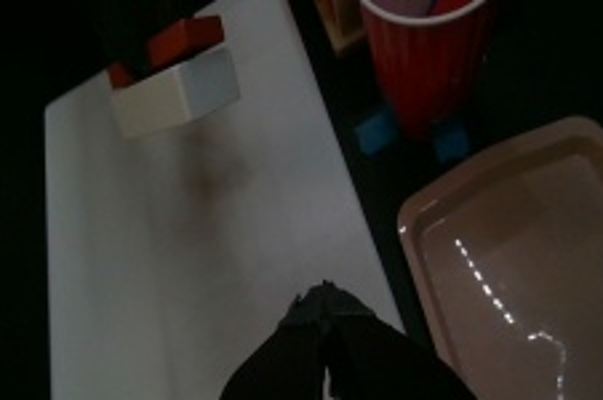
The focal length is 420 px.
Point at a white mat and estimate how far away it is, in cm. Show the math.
Position in the image: (188, 316)
Opposite edges: (48, 325), (362, 213)
Apparent size = sqrt((362 - 48)**2 + (325 - 213)**2) = 333 px
Real size ~ 26.7 cm
Depth = focal length * real size / apparent size = 420 * 26.7 / 333 = 33.7 cm
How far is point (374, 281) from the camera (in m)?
0.281
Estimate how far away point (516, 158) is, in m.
0.274
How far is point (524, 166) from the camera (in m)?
0.276
